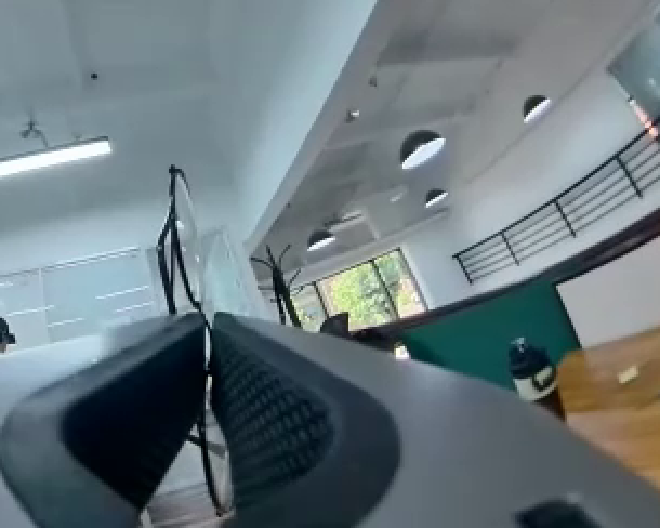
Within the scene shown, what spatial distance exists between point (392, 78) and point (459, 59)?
1242 millimetres

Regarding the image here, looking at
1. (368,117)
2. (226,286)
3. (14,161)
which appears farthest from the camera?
(368,117)

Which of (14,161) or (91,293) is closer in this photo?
(14,161)

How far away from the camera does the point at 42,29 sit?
133.1cm

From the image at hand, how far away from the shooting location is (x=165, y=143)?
3072 mm

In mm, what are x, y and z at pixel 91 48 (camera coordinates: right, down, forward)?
(-1850, -1694, 1741)

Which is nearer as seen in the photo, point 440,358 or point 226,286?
point 440,358

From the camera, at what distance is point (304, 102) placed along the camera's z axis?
1.75 m

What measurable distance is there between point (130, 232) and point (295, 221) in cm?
333.9

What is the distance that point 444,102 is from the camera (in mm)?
5231

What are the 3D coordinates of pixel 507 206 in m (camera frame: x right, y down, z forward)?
(3.273, -0.864, 6.108)

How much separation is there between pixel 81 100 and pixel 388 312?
6611 mm

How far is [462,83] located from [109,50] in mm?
5118

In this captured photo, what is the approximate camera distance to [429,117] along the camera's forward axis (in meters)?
5.45

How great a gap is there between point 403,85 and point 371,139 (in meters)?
1.07

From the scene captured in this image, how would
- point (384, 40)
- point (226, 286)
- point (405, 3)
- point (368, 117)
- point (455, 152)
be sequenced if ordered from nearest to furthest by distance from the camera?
point (405, 3), point (384, 40), point (226, 286), point (368, 117), point (455, 152)

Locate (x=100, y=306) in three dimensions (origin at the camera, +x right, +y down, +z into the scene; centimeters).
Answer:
(-207.4, 53.1, 264.6)

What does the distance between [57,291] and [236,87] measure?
261.0 centimetres

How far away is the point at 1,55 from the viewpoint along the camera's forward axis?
1.28 m

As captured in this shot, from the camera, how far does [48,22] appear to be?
1323 millimetres

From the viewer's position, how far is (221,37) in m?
2.24

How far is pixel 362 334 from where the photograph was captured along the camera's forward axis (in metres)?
1.54

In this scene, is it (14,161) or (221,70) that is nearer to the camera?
(14,161)
